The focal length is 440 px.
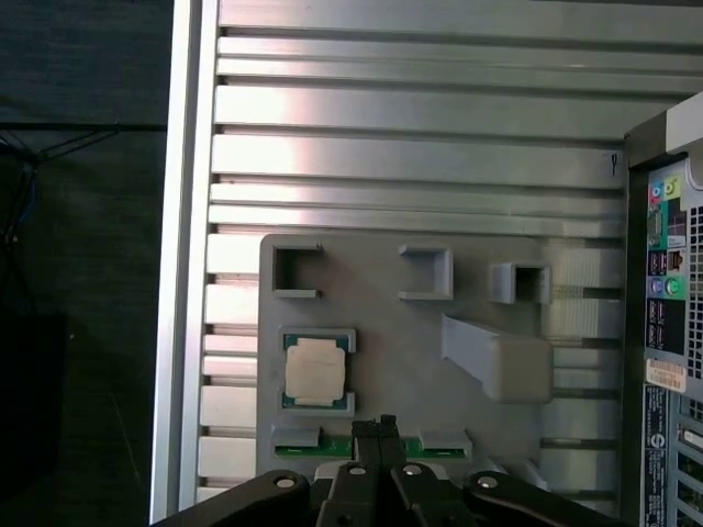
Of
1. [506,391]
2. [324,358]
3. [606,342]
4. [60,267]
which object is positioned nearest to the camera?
[506,391]

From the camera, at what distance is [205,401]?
1.121 feet

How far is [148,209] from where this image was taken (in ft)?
3.98

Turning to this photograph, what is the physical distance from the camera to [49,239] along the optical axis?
1.21m

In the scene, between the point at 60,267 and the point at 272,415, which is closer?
the point at 272,415

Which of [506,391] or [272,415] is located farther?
[272,415]

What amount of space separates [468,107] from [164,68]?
117.1cm

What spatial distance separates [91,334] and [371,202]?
1141 millimetres

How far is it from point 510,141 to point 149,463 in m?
1.24

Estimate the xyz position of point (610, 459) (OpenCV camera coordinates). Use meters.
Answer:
(0.205, 0.151, 0.340)

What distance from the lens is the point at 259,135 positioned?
0.35 m

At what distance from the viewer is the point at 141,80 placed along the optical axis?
4.052 ft

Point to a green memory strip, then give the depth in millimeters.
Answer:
(328, 447), 320 millimeters

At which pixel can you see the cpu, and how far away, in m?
[315,369], 0.320 m

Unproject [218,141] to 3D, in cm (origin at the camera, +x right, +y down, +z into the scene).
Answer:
(-10.5, -10.2, 34.8)

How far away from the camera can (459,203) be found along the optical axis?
13.61 inches

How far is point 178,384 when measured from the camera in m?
0.34

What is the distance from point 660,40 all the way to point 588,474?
0.35 meters

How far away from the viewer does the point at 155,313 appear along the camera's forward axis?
1.20 meters
